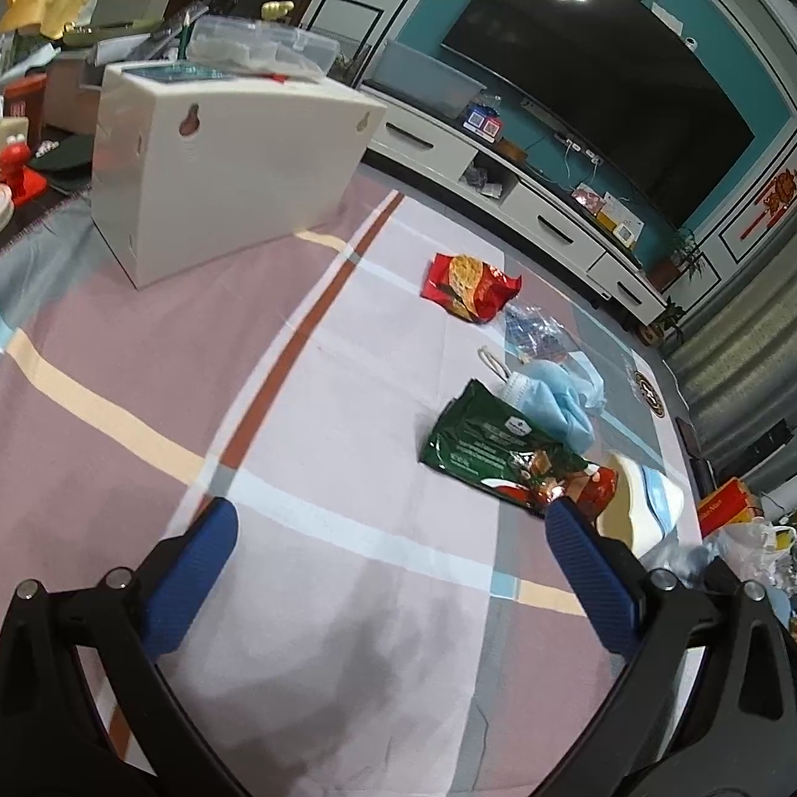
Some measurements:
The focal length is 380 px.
**Question:** As a diptych made by cutting this image in two, which panel shows the part of the white box seen at (273, 153), right or left?
**Answer:** left

**Question:** If this photo were rotated 180 degrees, would the white box seen at (273, 153) end up left of centre?
**Answer:** no

